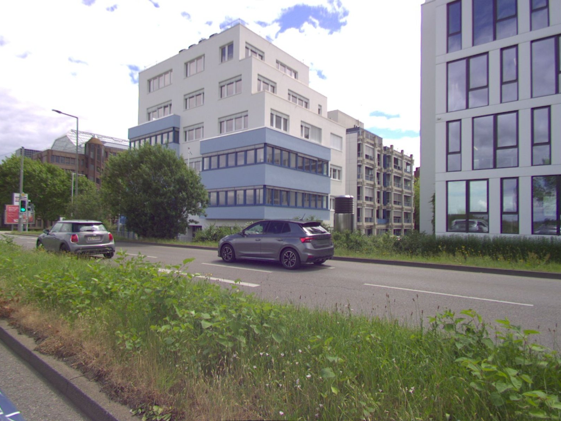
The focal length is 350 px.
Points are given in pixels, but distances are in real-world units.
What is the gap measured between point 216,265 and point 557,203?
58.3ft

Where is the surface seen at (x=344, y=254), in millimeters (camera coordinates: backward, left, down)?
(-9475, -1695, 1145)

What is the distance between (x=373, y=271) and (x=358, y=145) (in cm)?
5314

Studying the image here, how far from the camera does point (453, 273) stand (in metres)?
9.31

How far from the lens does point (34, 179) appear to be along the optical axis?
6327 centimetres

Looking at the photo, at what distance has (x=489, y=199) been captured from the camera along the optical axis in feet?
66.0

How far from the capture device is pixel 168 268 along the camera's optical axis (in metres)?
10.2

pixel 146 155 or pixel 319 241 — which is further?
pixel 146 155

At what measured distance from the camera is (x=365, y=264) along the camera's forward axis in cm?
1124

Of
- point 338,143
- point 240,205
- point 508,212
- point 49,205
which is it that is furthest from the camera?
point 49,205

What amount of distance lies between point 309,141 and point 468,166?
19638 mm

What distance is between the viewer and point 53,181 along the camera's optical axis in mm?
63233

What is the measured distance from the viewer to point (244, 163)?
107 feet

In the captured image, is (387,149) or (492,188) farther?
(387,149)

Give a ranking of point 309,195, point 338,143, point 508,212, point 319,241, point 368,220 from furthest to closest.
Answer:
point 368,220 → point 338,143 → point 309,195 → point 508,212 → point 319,241

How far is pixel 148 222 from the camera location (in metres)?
20.6

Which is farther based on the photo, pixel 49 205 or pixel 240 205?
pixel 49 205

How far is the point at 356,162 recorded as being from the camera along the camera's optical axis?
58.8 m

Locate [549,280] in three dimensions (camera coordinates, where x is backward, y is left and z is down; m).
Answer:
(-8.43, -6.19, 1.57)

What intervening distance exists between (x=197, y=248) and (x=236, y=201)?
647 inches

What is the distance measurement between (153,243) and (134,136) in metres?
29.5

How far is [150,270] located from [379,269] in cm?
660

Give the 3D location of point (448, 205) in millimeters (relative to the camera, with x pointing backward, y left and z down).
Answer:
(-21422, -9988, -268)
